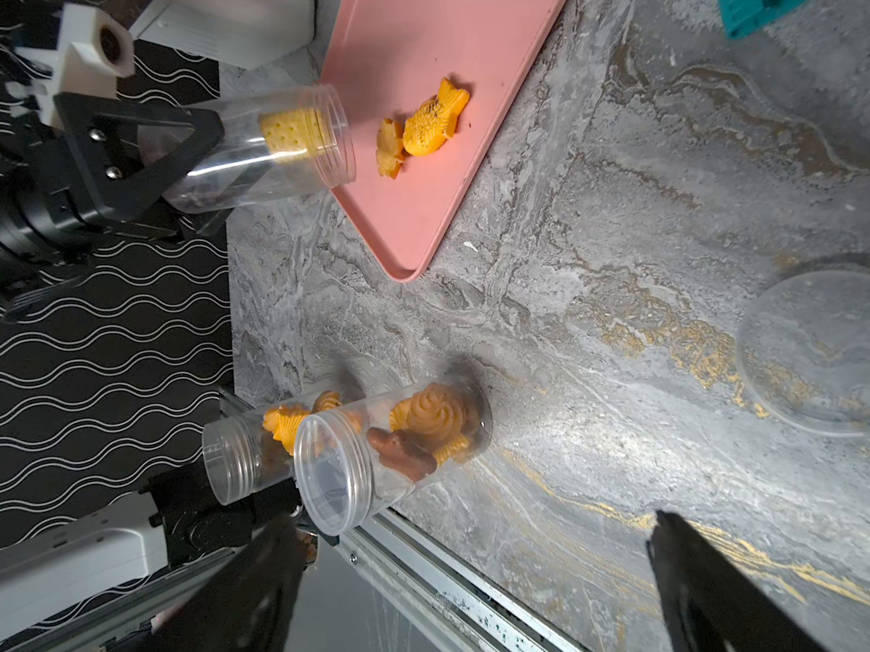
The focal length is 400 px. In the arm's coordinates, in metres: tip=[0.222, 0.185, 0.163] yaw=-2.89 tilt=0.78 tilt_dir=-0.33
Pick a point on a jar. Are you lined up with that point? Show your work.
Jar: pixel (384, 445)
Spot straight below the gripper: (666, 401)
Offset right in the image ~ -0.133 m
Offset up in the image ~ -0.032 m
Image right, in the arm's axes = (cos(yaw), sin(yaw)) = (cos(-2.89), sin(-2.89)) = (-0.969, -0.249)
Image up, in the arm's axes = (-sin(yaw), cos(yaw)) = (0.249, -0.969)
Move = offset right * image right + offset up * image up = -0.133 * (-0.969, -0.249) + (-0.032) * (0.249, -0.969) = (0.121, 0.064) m
Goal = tip + move = (0.222, 0.185) + (0.121, 0.064) = (0.343, 0.249) m
Length of the move = sqrt(0.121**2 + 0.064**2) = 0.137 m
Lined up (within 0.02 m)? 0.137 >= 0.02, so no
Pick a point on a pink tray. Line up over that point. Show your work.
Pink tray: pixel (428, 23)
Spot straight below the gripper: (666, 401)
Offset right in the image ~ -0.176 m
Offset up in the image ~ 0.242 m
Image right, in the arm's axes = (cos(yaw), sin(yaw)) = (cos(-2.89), sin(-2.89)) = (-0.969, -0.249)
Image up, in the arm's axes = (-sin(yaw), cos(yaw)) = (0.249, -0.969)
Move = offset right * image right + offset up * image up = -0.176 * (-0.969, -0.249) + 0.242 * (0.249, -0.969) = (0.231, -0.191) m
Goal = tip + move = (0.222, 0.185) + (0.231, -0.191) = (0.453, -0.006) m
Length of the move = sqrt(0.231**2 + (-0.191)**2) = 0.300 m
Lined up before moving (within 0.02 m)? 0.300 >= 0.02, so no
